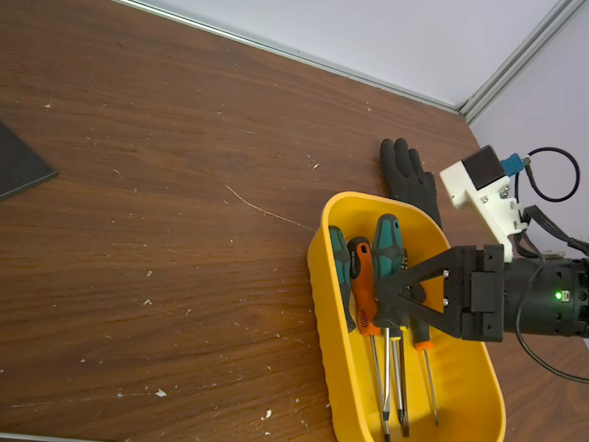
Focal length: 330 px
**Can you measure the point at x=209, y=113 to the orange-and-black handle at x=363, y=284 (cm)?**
25.4 cm.

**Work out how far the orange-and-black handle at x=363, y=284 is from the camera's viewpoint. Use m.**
0.336 m.

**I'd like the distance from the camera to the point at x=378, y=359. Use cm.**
31.8 cm.

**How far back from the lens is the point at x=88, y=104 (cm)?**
35.5 cm.

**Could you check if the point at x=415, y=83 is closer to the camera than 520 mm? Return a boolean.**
False

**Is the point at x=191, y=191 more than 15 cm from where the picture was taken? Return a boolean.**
True

